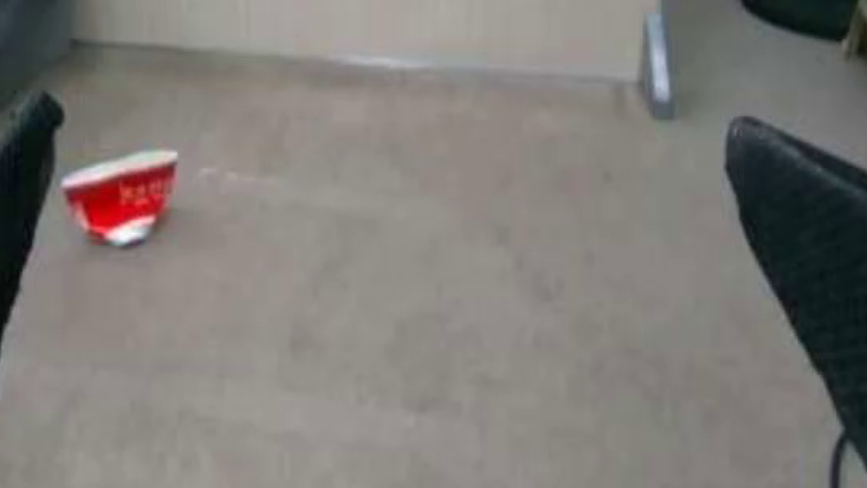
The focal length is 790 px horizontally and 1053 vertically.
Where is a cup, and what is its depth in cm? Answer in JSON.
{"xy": [120, 194], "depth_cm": 107.6}
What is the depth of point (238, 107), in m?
1.424
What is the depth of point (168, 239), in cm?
109.5
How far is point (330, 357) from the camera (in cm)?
89.0
